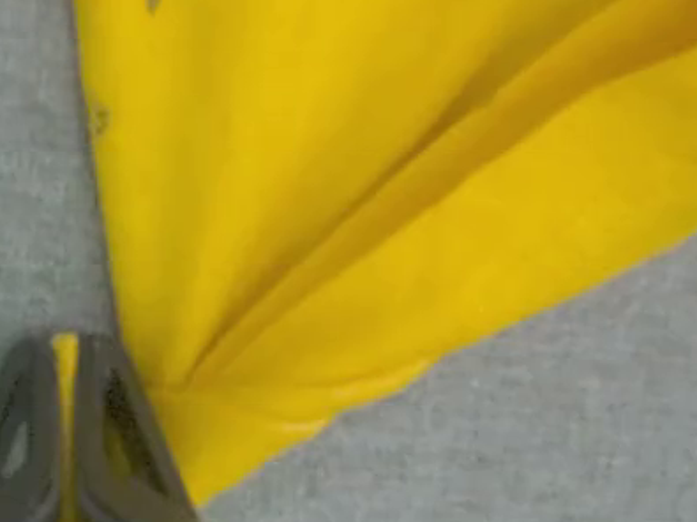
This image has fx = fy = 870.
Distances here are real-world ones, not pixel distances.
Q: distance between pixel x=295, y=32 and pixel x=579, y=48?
Approximately 0.035 m.
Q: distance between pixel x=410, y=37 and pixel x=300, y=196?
Approximately 0.023 m.
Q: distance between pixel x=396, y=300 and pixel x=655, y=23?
Approximately 0.045 m.
